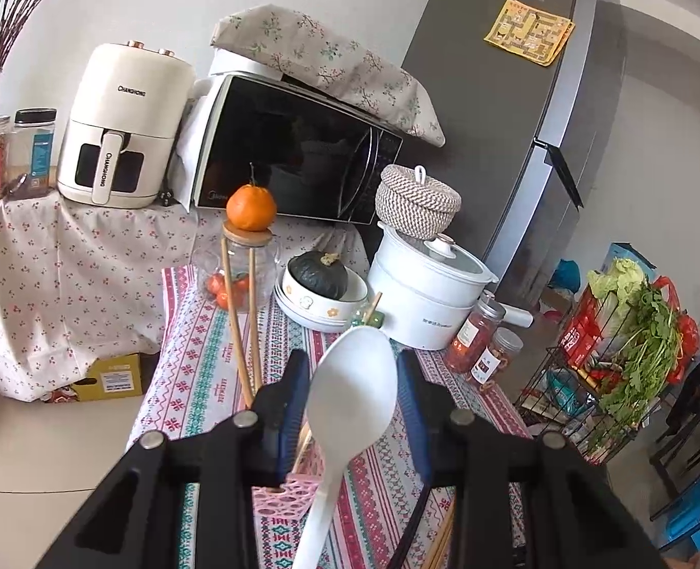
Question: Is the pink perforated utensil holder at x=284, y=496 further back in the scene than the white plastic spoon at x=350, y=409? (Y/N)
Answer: Y

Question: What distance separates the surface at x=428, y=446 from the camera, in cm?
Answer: 6.8

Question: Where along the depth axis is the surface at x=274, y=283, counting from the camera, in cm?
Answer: 55.3

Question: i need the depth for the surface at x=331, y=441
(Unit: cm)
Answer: 12.1

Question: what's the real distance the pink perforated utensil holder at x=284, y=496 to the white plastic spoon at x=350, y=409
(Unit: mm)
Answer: 154

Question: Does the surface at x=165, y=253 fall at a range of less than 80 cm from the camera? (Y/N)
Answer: Y

